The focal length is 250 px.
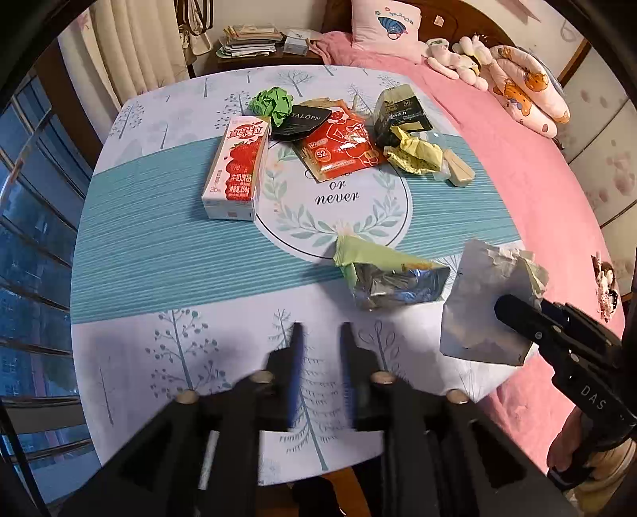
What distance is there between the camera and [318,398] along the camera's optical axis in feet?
0.65

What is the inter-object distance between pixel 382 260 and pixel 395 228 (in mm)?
84

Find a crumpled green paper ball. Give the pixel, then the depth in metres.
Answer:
[273, 102], 0.263 metres

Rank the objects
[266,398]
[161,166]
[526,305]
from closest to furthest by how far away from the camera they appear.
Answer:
[266,398] → [526,305] → [161,166]

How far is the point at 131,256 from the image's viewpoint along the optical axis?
8.43 inches

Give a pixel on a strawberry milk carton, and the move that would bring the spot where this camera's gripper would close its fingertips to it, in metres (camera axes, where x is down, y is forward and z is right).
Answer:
[235, 175], offset (-0.124, 0.085, -0.078)

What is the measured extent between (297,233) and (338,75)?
0.38 meters

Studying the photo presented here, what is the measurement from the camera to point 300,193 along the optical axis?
0.27 meters

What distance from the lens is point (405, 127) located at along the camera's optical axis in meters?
0.27

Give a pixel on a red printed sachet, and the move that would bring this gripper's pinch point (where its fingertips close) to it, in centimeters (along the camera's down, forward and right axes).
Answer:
(339, 147), offset (-18.8, 15.5, 2.8)

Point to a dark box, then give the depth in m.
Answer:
(402, 111), 0.262 m

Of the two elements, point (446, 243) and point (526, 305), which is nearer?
point (526, 305)

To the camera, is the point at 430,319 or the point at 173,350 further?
the point at 430,319

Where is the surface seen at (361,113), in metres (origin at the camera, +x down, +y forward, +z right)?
(-0.251, 0.338, 0.071)

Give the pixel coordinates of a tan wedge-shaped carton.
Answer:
[458,171]

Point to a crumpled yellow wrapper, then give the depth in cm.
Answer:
(416, 153), 27.8 cm

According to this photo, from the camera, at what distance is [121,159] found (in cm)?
25.4

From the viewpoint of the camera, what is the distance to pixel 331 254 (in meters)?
0.24

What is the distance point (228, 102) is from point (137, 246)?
268 mm

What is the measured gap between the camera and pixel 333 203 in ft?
0.87

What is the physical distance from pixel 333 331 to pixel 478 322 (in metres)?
0.13

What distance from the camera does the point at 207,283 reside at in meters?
0.22

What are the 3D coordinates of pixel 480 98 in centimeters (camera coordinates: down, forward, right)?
(-87.6, 82.1, 84.1)
